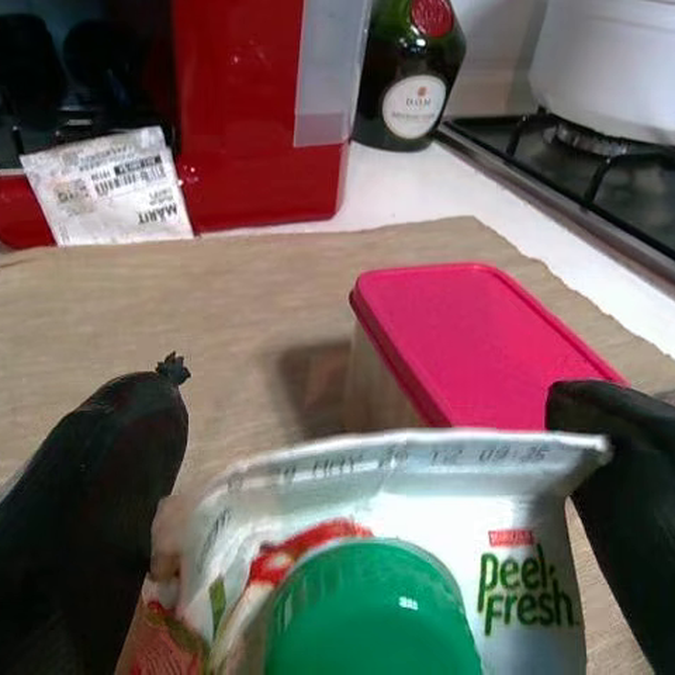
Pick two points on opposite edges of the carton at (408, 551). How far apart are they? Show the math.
Physical size ≈ 5.6 cm
Edge pixels: (174, 552), (568, 551)
Size in the image = √((568 − 174)² + (552 − 551)²) = 394 px
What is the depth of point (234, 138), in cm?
31.1
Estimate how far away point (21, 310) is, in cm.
24.8
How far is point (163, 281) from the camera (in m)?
0.278
